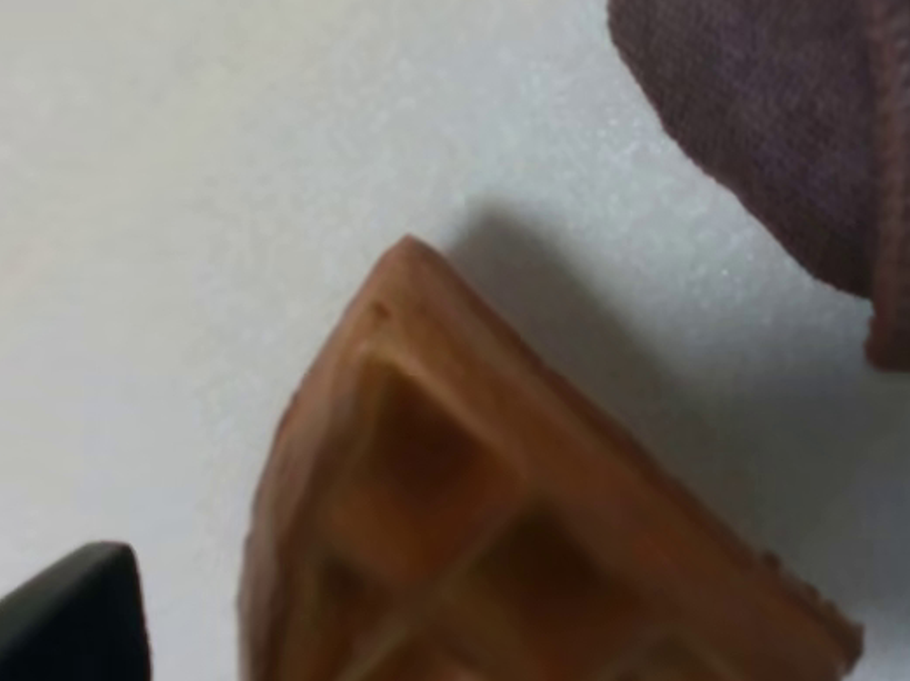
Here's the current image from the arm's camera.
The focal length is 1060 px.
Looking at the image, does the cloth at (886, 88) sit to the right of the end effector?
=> yes
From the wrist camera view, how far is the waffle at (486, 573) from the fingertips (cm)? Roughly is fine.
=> 1 centimeter in a straight line.
